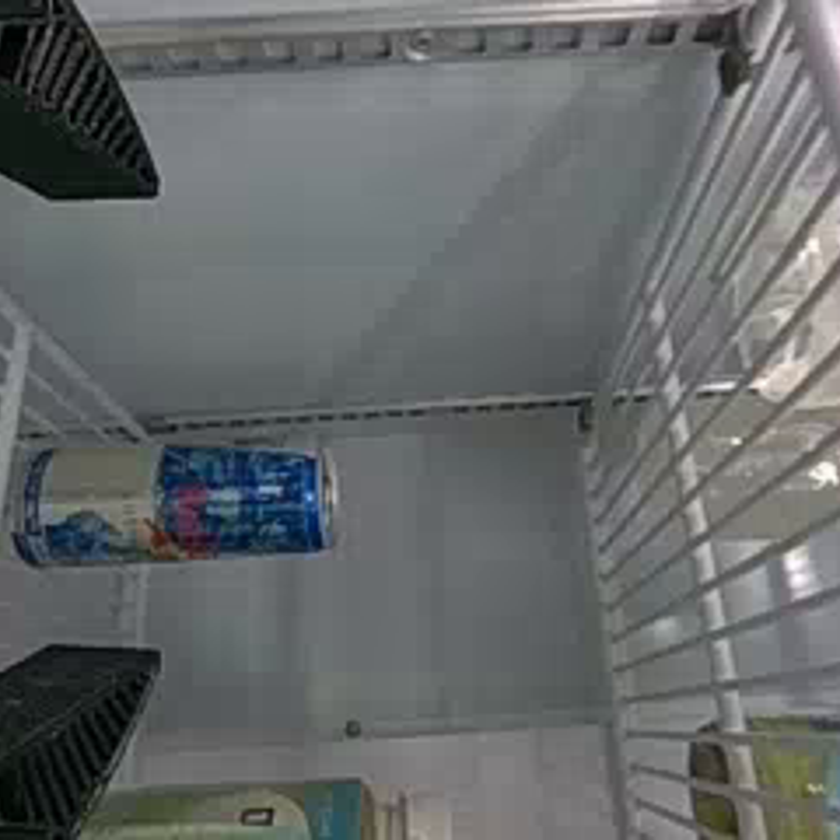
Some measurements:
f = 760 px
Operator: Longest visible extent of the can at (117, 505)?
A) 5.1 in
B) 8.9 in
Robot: A)
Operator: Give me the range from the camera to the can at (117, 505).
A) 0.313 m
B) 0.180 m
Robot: A)
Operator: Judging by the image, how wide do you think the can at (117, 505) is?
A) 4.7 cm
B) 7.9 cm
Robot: A)
